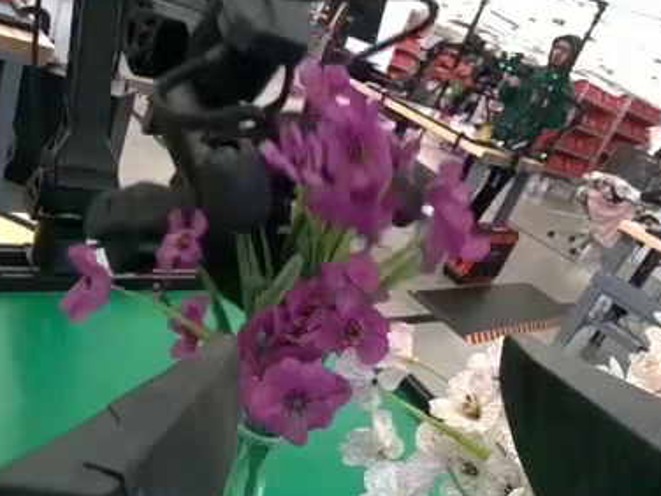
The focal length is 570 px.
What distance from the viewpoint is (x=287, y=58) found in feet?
1.102

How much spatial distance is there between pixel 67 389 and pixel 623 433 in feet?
1.786

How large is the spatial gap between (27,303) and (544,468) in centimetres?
63.6

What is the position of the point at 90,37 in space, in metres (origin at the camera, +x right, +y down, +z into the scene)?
(-0.237, -0.207, 0.562)

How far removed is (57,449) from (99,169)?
59.2 centimetres

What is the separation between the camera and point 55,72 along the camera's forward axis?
2387 millimetres

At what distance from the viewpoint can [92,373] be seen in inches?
21.80

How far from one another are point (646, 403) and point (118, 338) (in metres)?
0.609

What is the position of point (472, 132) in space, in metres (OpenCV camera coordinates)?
(0.871, -0.709, 3.555)

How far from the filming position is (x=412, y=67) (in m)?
3.961

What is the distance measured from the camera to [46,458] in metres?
0.059

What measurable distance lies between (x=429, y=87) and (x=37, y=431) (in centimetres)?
370.9

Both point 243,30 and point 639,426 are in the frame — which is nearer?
point 639,426

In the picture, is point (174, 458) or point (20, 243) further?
point (20, 243)

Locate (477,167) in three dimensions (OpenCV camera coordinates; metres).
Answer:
(0.890, -0.485, 3.499)

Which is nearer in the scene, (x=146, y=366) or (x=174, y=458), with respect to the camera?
(x=174, y=458)

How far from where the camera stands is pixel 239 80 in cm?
34.8

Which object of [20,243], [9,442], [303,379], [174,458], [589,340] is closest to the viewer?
[174,458]

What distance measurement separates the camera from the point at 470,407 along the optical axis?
9.59 inches

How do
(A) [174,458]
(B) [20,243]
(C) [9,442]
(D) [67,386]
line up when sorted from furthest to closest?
(B) [20,243] → (D) [67,386] → (C) [9,442] → (A) [174,458]

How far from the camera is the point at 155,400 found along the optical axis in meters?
0.075

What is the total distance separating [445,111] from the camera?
3.794 m
